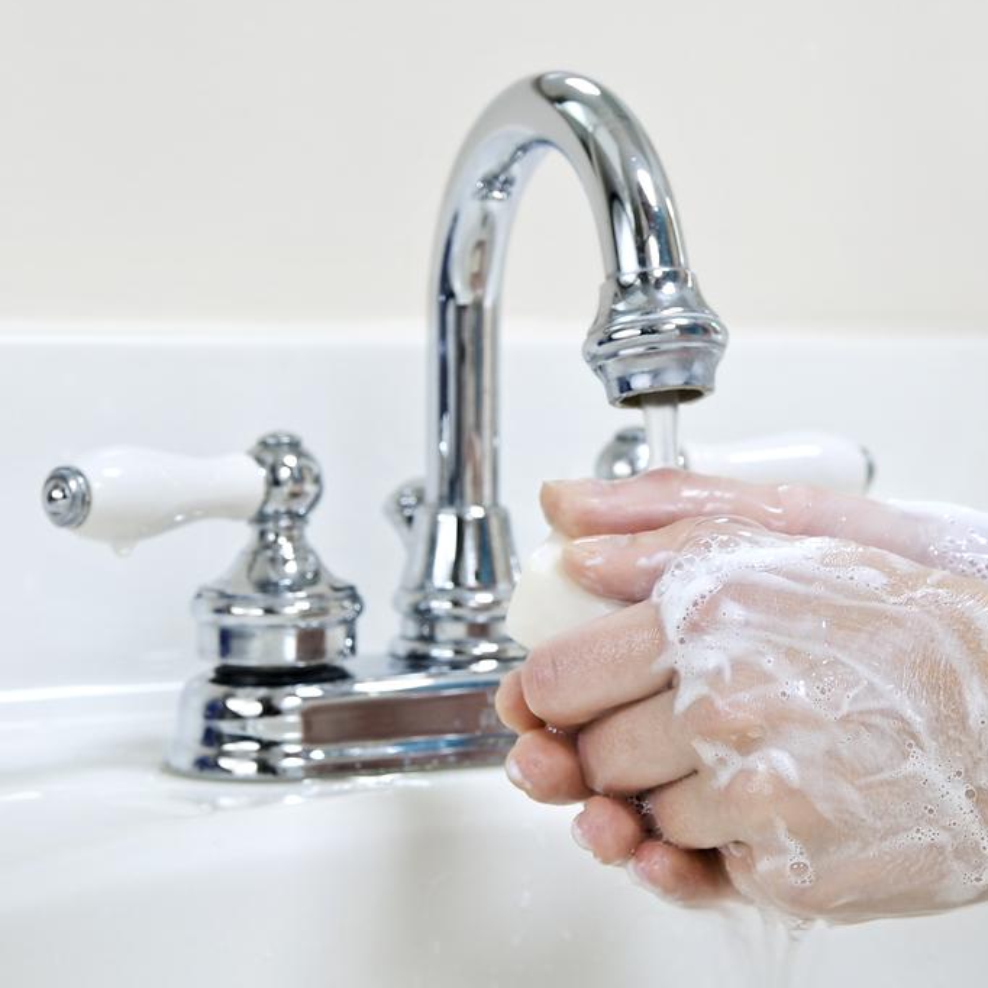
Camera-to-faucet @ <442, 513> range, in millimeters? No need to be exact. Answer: Depth: 710 mm.
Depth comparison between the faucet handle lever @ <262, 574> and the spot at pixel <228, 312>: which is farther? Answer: The spot at pixel <228, 312>, it's more distant.
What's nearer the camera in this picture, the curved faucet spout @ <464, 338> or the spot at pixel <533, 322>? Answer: The closer one is the curved faucet spout @ <464, 338>.
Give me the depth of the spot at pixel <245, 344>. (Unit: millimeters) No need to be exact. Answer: That's 779 mm.
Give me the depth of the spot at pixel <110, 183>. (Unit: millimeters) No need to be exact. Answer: About 792 mm.
